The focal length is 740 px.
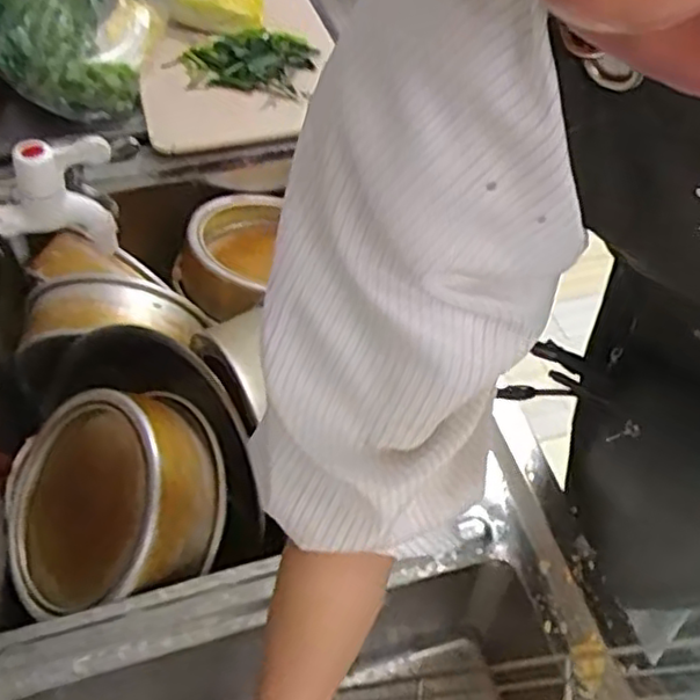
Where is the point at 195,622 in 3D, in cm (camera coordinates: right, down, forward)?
(-11.7, 20.5, 58.6)

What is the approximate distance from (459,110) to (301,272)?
133 millimetres

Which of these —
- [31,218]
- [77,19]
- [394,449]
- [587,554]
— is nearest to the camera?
[394,449]

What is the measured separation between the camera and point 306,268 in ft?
1.20

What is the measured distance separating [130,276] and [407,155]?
557mm

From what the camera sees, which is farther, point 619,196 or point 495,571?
point 495,571

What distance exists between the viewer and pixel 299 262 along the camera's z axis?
0.37 meters

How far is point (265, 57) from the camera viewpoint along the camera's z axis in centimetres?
97.0

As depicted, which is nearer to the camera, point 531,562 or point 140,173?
point 531,562

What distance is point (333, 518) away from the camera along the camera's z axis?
403 millimetres

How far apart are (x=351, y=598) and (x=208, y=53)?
0.77 meters

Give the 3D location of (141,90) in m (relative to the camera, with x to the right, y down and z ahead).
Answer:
(-0.261, -0.325, 0.918)

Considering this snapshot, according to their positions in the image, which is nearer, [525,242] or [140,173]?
[525,242]

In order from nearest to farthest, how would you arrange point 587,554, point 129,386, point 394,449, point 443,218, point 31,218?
point 443,218 < point 394,449 < point 31,218 < point 587,554 < point 129,386

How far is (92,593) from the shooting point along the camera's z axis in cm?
62.0

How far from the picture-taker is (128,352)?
2.438ft

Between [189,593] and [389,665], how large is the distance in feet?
0.82

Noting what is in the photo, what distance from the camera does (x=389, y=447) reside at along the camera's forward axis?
41.3 centimetres

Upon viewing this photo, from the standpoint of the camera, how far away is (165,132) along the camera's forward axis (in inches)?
35.53

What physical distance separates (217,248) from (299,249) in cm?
58.2

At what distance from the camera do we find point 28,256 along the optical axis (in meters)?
0.85

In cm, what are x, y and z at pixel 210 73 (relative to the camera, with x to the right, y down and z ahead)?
(-18.8, -37.2, 98.0)

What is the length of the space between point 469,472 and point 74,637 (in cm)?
33.8
